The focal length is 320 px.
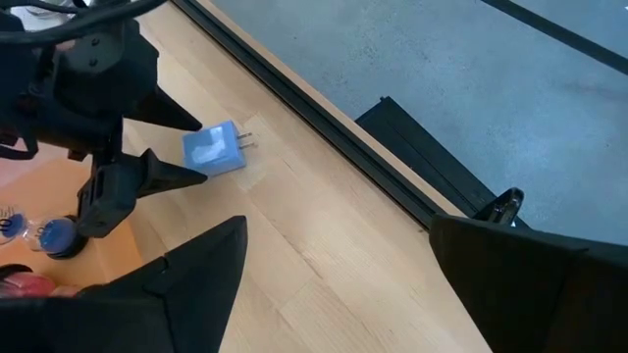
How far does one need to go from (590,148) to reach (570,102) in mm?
196

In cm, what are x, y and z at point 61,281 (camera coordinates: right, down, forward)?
(-25.3, 10.7, 31.9)

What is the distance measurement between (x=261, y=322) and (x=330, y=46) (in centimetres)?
137.3

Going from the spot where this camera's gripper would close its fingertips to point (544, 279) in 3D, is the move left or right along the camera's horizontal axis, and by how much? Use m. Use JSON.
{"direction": "right", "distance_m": 0.035}

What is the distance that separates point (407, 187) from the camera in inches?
11.60

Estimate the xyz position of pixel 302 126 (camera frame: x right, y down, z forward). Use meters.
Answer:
(-0.010, -0.053, 0.351)

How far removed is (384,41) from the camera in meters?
1.42

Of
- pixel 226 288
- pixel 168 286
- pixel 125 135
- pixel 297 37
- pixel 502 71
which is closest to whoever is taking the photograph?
pixel 168 286

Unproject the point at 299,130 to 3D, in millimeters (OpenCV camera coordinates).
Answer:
(-13, -49, 350)

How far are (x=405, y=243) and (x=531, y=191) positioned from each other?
1.06 metres

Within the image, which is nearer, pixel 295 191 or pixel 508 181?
pixel 295 191

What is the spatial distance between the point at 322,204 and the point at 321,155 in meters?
0.05

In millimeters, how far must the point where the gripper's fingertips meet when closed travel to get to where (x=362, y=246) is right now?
197

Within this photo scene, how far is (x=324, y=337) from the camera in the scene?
0.27 m

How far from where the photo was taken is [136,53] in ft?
0.71

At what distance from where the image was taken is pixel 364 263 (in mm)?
291

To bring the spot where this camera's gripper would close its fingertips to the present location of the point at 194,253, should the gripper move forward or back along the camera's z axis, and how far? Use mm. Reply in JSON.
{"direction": "back", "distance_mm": 33}

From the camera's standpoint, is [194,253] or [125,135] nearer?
[194,253]

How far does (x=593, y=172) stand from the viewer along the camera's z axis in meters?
1.10

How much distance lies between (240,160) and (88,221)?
14.4cm

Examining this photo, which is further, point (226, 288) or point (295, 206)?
point (295, 206)

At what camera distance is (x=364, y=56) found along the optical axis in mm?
1407

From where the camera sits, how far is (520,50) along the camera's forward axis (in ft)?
4.32

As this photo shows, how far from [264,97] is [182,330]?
0.33 meters

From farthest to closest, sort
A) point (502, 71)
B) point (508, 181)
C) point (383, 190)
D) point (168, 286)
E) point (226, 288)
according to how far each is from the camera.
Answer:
point (502, 71)
point (508, 181)
point (383, 190)
point (226, 288)
point (168, 286)

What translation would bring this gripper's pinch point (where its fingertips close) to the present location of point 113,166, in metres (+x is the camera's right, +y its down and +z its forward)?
(-0.148, -0.025, 0.111)

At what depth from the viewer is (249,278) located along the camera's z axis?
0.30 metres
